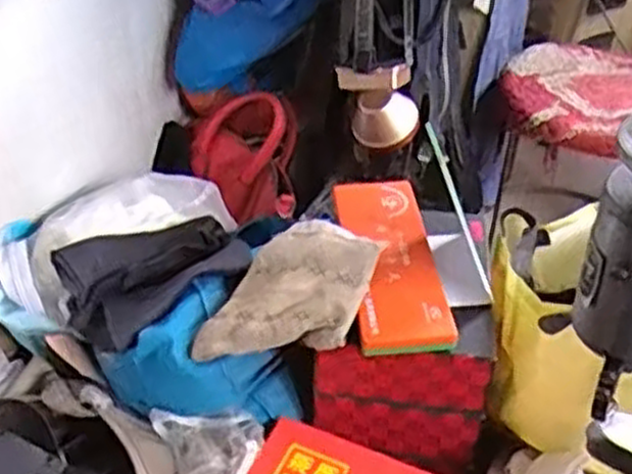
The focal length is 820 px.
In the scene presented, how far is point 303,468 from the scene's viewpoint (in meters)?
0.761

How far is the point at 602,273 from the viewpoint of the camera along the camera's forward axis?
362mm

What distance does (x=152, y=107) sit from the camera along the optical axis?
1059 mm

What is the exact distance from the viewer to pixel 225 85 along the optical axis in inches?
41.93

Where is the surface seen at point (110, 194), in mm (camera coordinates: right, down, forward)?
(-228, -47, 911)

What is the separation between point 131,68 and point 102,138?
93 millimetres

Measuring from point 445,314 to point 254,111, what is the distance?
45.1 cm

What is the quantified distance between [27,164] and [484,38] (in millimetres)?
543

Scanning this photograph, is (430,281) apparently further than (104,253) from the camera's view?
No

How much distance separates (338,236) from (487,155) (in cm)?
36.0

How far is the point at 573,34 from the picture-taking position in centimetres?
127.0

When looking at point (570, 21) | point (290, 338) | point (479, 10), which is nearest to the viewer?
point (290, 338)

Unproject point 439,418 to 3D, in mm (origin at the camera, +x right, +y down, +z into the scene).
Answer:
(116, 170, 776)

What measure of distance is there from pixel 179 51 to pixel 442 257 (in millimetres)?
435

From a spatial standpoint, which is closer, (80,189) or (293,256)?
(293,256)

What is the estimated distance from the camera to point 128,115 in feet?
3.349

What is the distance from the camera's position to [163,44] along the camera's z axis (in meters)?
1.047

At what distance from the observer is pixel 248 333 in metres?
0.751

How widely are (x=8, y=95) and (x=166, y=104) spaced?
0.283 metres

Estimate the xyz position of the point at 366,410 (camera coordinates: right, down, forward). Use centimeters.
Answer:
(4.8, 16.6, 79.1)

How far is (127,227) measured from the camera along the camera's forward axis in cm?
87.3

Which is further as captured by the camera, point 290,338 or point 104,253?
point 104,253

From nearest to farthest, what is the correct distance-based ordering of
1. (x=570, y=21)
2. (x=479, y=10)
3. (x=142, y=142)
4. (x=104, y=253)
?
(x=104, y=253) < (x=479, y=10) < (x=142, y=142) < (x=570, y=21)
